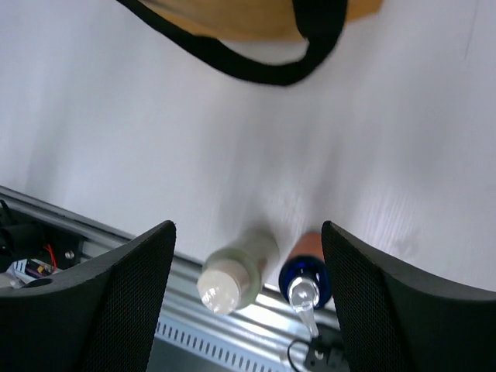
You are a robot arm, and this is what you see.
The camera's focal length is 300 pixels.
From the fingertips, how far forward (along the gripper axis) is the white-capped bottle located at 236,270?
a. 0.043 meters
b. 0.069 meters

a

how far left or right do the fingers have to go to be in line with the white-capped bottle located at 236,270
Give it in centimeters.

Left 1.2 centimeters

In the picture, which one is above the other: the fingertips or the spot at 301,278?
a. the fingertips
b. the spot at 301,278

a

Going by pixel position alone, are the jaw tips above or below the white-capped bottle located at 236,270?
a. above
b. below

a

